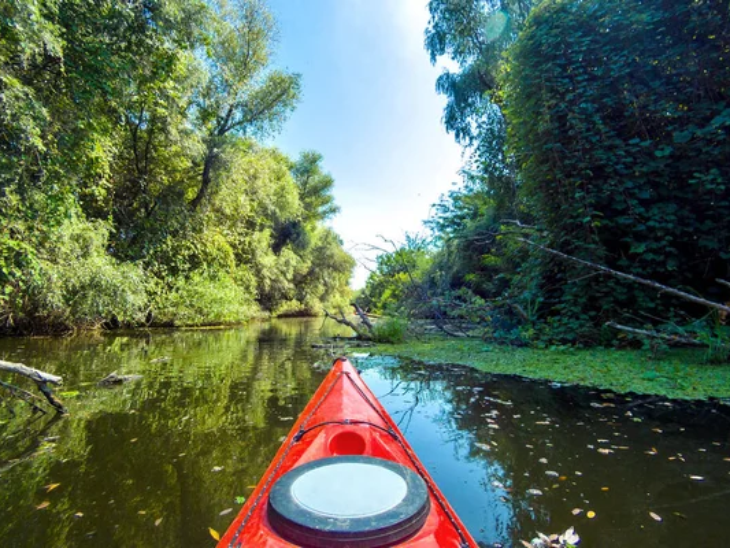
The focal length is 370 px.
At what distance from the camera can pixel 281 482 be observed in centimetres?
133

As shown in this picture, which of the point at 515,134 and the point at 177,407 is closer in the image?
the point at 177,407

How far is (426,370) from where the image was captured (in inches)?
223

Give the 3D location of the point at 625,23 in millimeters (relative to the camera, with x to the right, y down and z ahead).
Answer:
(4447, -4269, 6265)

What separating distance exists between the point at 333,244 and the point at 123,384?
21932mm

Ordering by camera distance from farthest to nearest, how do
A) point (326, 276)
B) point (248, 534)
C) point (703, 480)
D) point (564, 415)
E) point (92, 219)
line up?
point (326, 276), point (92, 219), point (564, 415), point (703, 480), point (248, 534)

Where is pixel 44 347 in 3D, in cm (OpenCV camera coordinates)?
(-613, 140, 698)

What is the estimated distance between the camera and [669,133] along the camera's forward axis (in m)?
6.20

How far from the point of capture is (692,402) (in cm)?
366

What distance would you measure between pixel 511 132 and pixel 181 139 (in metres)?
10.2

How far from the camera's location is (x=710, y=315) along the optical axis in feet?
18.0

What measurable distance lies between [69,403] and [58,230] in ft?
17.2

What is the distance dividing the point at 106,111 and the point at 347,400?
10413mm

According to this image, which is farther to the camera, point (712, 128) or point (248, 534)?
point (712, 128)

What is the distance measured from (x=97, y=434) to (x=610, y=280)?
7.17m

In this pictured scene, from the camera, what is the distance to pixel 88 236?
853 cm

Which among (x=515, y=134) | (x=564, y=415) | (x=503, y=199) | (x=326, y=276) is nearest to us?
(x=564, y=415)

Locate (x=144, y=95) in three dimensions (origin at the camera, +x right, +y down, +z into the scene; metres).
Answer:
(-5.94, -4.81, 9.84)

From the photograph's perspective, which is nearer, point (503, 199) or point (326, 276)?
point (503, 199)

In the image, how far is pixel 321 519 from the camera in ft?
3.64

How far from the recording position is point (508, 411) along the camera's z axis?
3651 mm

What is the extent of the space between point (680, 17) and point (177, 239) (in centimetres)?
1407

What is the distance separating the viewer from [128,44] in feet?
24.6
